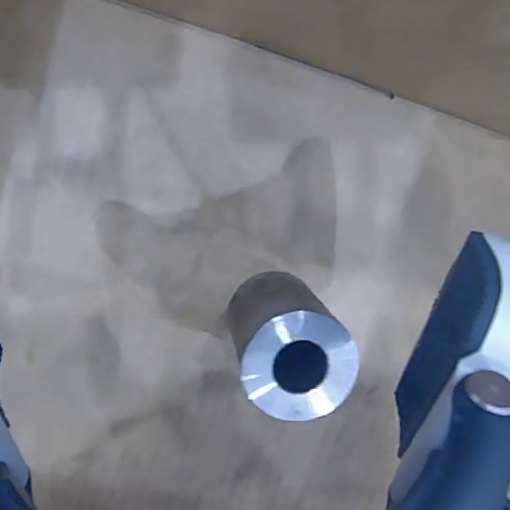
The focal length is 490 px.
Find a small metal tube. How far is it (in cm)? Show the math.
Pixel: (297, 366)
Opposite edges: (243, 388), (327, 311)
Size in pixels = sqrt((327 - 243)^2 + (388 - 311)^2) = 114 px
Actual size: about 3.6 cm
Distance = focal length * actual size / size in pixels = 490 * 3.6 / 114 = 15.5 cm
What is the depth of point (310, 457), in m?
0.220
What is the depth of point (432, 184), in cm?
19.9
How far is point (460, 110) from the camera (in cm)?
18.1
